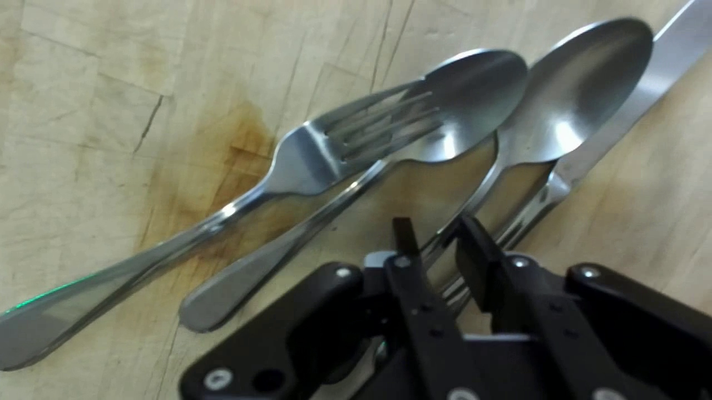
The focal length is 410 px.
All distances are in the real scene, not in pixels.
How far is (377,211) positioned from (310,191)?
3.2 centimetres

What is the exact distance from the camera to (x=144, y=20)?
13.5 centimetres

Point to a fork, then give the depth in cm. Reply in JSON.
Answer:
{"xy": [308, 161], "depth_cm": 15.4}

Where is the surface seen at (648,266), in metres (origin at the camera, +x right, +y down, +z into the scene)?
(0.149, 0.033, 0.210)

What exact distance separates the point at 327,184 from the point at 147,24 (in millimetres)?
81

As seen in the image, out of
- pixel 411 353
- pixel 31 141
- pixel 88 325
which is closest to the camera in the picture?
pixel 411 353

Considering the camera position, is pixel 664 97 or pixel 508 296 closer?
pixel 508 296

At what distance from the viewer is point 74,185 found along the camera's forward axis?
14.7 centimetres

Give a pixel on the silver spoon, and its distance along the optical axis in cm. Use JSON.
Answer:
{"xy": [584, 94], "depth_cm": 16.7}

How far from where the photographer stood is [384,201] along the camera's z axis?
0.17 metres

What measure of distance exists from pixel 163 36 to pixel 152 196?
5.7cm

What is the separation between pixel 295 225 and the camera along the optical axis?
16.8 centimetres

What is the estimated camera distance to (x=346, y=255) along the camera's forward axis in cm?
17.7

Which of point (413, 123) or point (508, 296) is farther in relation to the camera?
point (413, 123)

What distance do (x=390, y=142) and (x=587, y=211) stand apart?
10.5 centimetres

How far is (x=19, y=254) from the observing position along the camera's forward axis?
15.1 centimetres

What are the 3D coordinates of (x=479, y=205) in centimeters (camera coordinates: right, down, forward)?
(5.4, 0.2, 18.1)

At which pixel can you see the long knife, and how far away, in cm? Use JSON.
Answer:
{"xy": [634, 105], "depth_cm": 17.6}

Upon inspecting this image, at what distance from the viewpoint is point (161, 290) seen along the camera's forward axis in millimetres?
166

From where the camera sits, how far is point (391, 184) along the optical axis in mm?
170
